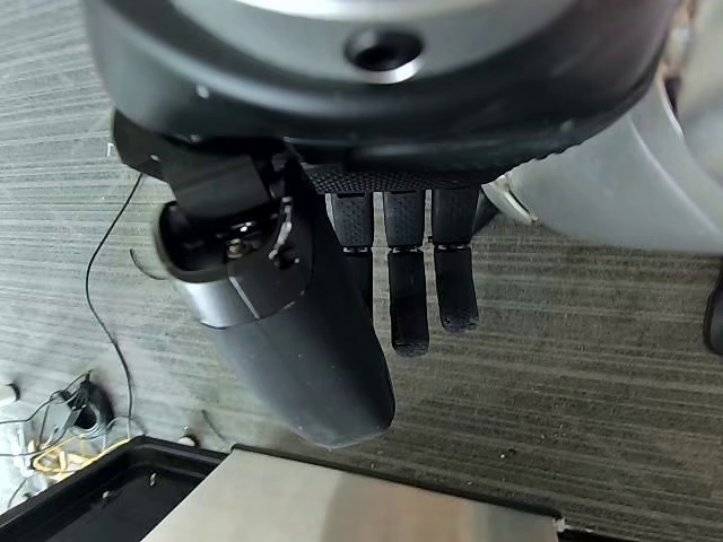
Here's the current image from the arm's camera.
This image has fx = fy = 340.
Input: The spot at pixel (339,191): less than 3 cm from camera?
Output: No
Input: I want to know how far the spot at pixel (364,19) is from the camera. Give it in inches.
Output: ~1.5 in
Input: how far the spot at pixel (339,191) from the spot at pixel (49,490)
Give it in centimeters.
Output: ~42.8 cm
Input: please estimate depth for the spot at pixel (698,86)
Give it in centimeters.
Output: ~12.0 cm
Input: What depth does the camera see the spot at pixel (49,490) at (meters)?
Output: ~0.316 m
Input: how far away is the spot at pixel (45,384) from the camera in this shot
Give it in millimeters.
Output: ~1030 mm
